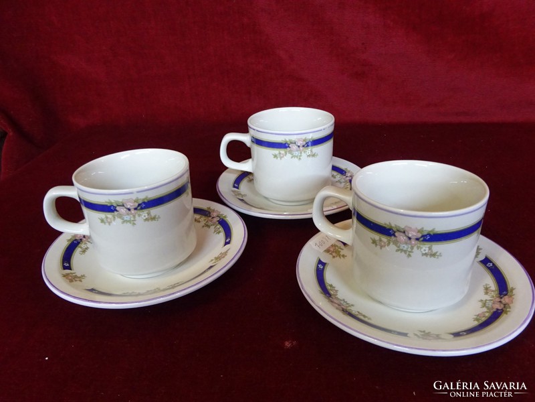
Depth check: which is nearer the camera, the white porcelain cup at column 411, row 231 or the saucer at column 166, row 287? the white porcelain cup
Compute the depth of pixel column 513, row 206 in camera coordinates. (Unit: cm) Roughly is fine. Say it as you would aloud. forty-nine centimetres
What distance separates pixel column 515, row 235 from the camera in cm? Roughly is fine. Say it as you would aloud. forty-five centimetres
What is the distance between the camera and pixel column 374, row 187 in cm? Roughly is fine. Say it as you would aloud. thirty-eight centimetres
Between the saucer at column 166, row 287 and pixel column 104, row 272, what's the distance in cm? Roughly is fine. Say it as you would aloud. five centimetres
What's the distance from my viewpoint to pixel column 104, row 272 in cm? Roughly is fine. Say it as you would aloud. forty-one centimetres
